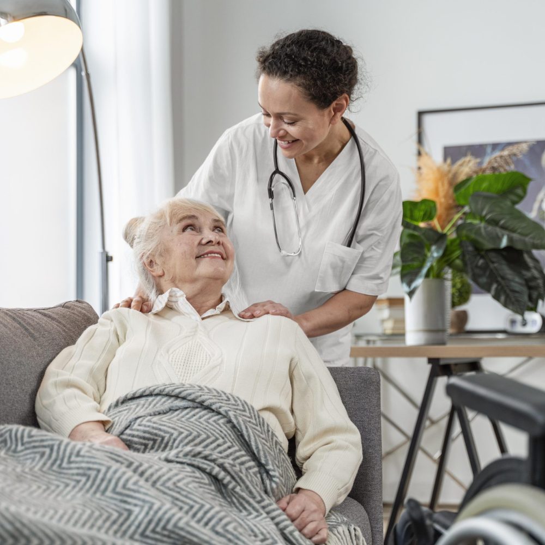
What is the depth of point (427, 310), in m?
2.633
